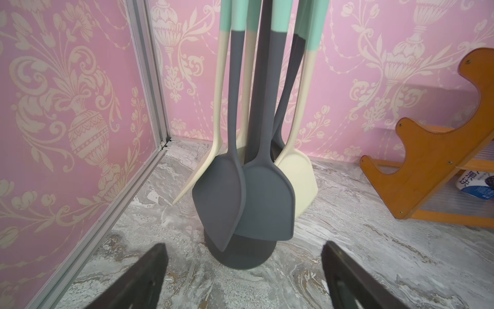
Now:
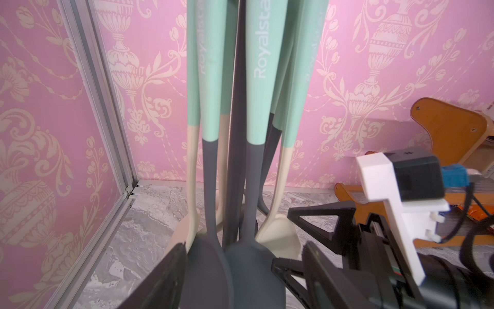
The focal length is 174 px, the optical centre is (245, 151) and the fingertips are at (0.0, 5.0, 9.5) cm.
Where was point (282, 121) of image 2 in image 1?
[306, 30]
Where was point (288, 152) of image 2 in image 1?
[311, 56]
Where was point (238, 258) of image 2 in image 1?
[254, 174]
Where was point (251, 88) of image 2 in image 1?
out of view
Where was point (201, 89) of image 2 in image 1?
out of view
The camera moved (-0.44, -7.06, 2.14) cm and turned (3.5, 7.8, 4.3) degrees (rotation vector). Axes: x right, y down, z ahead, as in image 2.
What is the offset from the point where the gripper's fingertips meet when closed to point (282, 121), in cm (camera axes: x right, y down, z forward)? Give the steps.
Same point in image 1: (306, 30)
Lens distortion: small
Corrected for the turn = (306, 30) rotated by (-3.5, -7.8, -4.3) degrees = (271, 46)
Parallax in y = 46 - 121 = -75 px
Pixels from centre = 46 - 151 = -105 px
Depth = (focal length * move down - pixels from centre * move ahead) / parallax = (174 * (-7.06) - (-105) * 2.14) / (-75) = (-1228.44 - (-224.7)) / (-75) = -1003.74 / (-75) = 13.4 cm
Right of the camera = (x - centre x) * depth / focal length = (282 - 245) * 13.4 / 174 = 2.8 cm
Down from the camera = (y - centre y) * depth / focal length = (121 - 151) * 13.4 / 174 = -2.3 cm
Offset = (right, down, depth) - fingertips = (2.8, -2.3, 13.4) - (0.0, 5.0, 9.5) = (2.8, -7.3, 3.9) cm
Between the fingers? no
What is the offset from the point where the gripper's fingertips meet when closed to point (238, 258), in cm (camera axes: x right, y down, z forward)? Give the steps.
Same point in image 1: (254, 174)
Lens distortion: small
Corrected for the turn = (254, 174) rotated by (-3.5, -7.8, -4.3) degrees = (232, 185)
Parallax in y = 185 - 258 = -73 px
Pixels from centre = 185 - 151 = 34 px
Depth = (focal length * move down - pixels from centre * move ahead) / parallax = (174 * (-7.06) - 34 * 2.14) / (-73) = (-1228.44 - 72.76) / (-73) = -1301.2 / (-73) = 17.8 cm
Right of the camera: about -0.7 cm
Down from the camera: about 10.3 cm
Offset = (right, down, depth) - fingertips = (-0.7, 10.3, 17.8) - (0.0, 5.0, 9.5) = (-0.7, 5.3, 8.3) cm
Between the fingers? no
